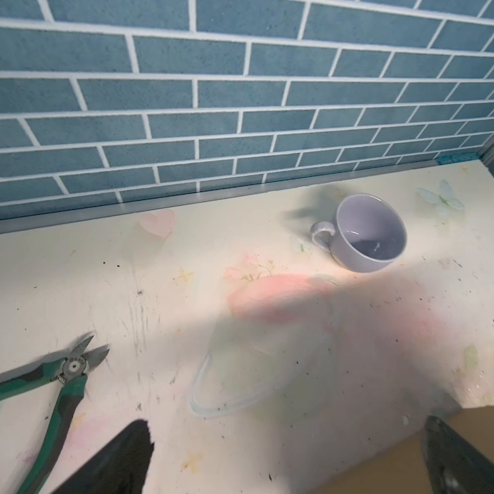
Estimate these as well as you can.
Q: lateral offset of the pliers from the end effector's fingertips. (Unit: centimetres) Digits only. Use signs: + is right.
-24.5
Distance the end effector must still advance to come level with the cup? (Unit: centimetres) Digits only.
39.4
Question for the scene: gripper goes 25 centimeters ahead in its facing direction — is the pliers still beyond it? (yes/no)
No
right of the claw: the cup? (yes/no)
Yes
